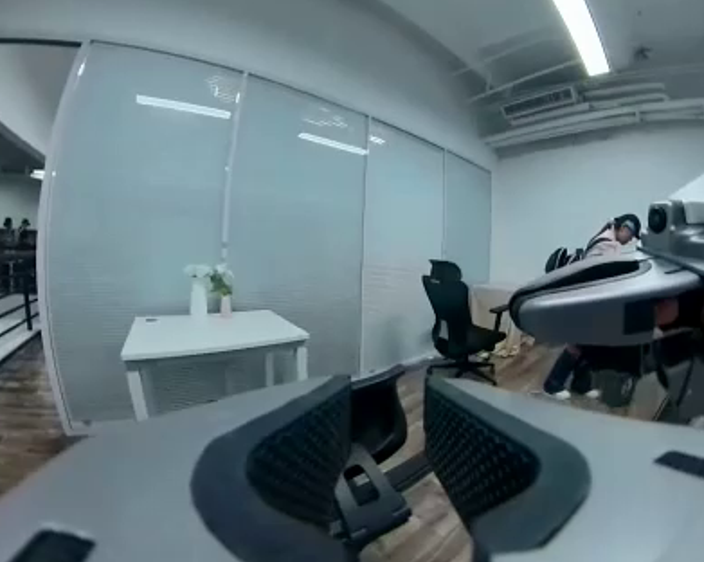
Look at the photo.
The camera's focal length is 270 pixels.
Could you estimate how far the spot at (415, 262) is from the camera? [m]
2.34
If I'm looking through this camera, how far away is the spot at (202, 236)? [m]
1.44
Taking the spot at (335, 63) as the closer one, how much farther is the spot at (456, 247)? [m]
1.01
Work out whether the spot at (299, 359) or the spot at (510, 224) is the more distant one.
spot at (510, 224)
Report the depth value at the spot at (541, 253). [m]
2.66
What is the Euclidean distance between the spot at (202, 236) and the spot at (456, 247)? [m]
2.29
